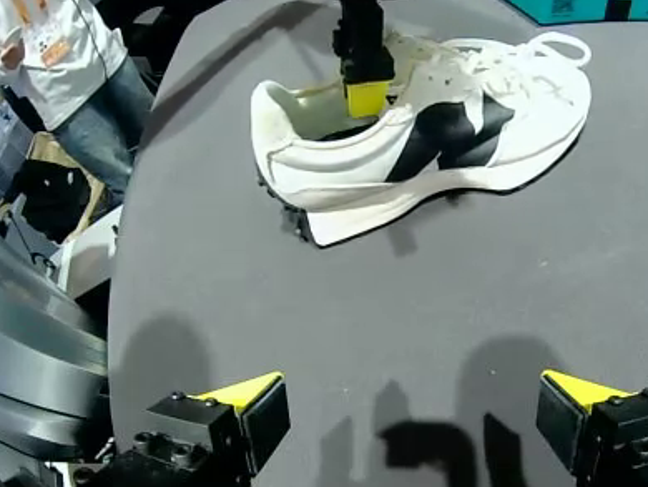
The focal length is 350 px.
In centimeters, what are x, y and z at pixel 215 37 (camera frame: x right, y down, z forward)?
(-25.6, -42.5, 63.3)

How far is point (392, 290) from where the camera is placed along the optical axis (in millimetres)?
247

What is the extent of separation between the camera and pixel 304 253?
0.288m

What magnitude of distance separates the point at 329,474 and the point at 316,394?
5.7 centimetres

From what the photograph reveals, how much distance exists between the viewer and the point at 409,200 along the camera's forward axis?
0.266 m

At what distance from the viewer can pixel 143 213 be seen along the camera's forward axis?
399mm

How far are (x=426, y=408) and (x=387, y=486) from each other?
5.9cm

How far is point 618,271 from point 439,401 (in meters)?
0.163

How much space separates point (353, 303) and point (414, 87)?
154 mm

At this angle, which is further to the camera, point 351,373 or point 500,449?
point 351,373

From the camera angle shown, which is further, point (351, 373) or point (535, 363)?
point (351, 373)

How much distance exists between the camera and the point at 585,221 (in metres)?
0.216

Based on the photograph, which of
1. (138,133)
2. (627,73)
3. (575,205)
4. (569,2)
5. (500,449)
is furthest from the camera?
(138,133)

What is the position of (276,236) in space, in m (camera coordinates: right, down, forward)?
(-0.042, -0.006, 0.307)

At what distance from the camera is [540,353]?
188 mm

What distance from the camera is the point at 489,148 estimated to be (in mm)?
230

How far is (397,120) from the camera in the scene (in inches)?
8.04

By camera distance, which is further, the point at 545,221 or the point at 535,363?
the point at 545,221

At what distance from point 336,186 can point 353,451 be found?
17.7 cm

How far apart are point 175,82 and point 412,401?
0.642 metres

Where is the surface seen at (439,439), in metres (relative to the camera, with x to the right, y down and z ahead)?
(0.066, 0.123, 0.187)

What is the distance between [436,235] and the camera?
25.6 cm

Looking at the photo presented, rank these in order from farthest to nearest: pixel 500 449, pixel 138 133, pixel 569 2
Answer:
pixel 138 133, pixel 569 2, pixel 500 449
